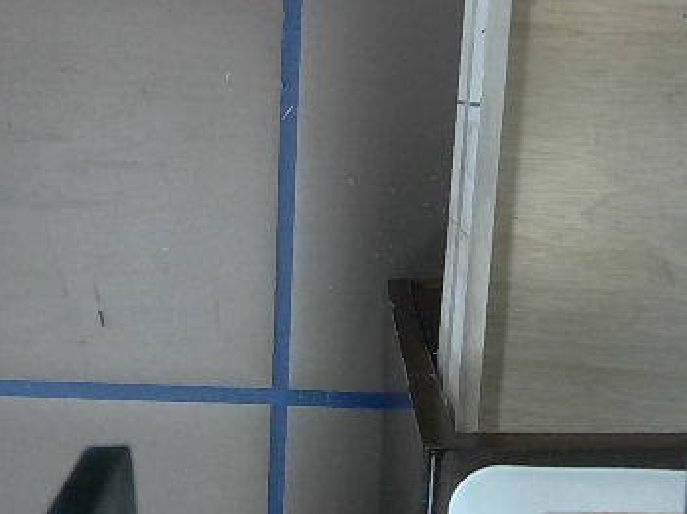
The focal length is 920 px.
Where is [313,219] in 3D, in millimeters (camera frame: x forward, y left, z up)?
(508, 16, 21)

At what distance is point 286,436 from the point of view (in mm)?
540

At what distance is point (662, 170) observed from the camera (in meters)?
0.38

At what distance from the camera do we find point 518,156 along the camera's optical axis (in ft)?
1.24

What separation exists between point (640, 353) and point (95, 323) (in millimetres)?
296

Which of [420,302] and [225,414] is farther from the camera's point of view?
[225,414]

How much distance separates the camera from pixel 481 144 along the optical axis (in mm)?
338

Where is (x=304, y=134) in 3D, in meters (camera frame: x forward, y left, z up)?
(0.496, 0.021, 0.066)

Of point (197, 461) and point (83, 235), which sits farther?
point (197, 461)

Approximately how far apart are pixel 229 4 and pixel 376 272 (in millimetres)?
165

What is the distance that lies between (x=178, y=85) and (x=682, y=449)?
1.022 ft

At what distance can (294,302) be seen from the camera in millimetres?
519

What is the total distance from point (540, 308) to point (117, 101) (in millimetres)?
251

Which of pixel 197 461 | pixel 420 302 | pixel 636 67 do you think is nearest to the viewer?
pixel 636 67

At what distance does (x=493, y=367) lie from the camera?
1.277ft

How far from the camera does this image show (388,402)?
534 millimetres

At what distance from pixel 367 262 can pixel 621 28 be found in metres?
0.20

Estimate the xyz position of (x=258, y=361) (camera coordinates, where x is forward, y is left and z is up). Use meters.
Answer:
(0.528, 0.048, -0.059)

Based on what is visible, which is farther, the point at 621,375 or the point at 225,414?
the point at 225,414

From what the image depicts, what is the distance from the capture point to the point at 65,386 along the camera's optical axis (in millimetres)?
531

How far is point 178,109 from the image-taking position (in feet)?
1.61

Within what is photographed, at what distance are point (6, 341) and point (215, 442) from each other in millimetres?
132

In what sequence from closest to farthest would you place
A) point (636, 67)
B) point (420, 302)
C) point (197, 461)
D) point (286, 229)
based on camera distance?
point (636, 67) → point (420, 302) → point (286, 229) → point (197, 461)
